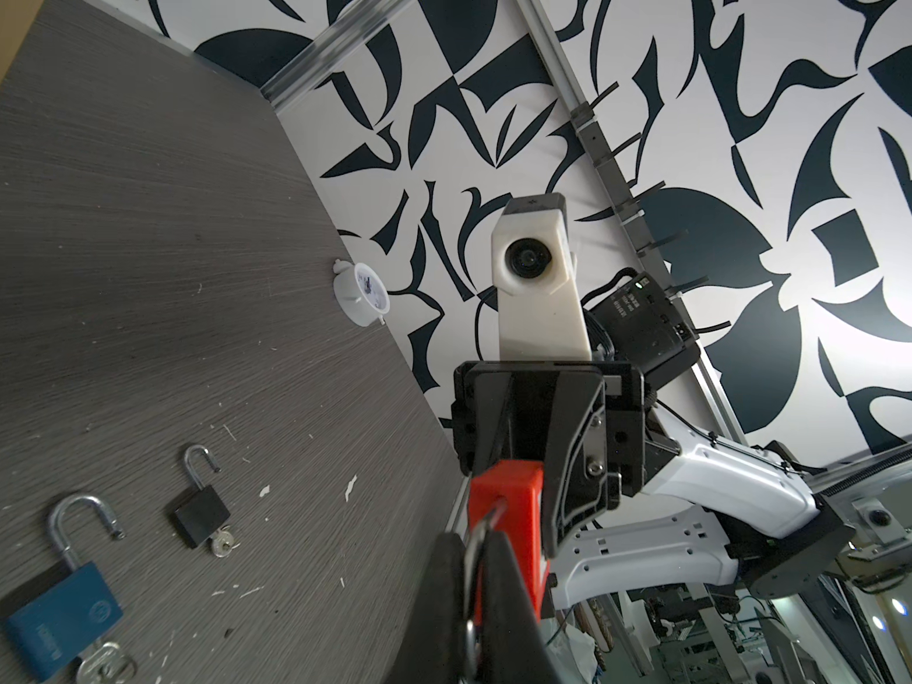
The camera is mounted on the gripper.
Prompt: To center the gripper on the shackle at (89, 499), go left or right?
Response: It's left for the shackle at (89, 499).

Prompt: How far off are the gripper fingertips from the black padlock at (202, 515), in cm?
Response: It's 27.5 cm.

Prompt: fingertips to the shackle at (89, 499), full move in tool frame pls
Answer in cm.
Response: Go 22.4 cm to the left, 9.9 cm down and 10.9 cm forward.

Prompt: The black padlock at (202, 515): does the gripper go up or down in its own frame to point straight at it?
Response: It's down in the gripper's frame.

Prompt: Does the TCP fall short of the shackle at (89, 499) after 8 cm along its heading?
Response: yep

